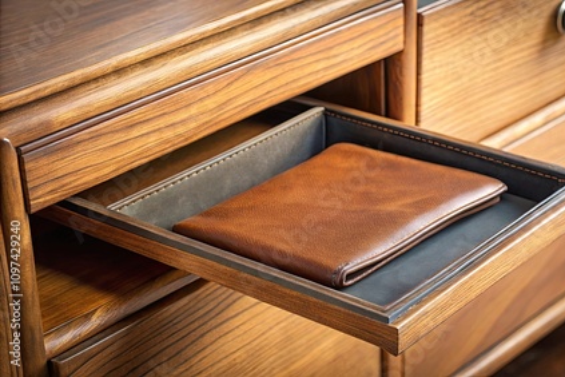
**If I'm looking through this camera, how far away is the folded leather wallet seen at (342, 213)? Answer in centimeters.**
91 centimeters

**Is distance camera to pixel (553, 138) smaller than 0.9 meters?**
nope

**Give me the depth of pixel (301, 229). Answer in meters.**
0.89 meters

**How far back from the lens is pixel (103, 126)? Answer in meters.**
0.86 meters

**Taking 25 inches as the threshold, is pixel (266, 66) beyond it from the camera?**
yep

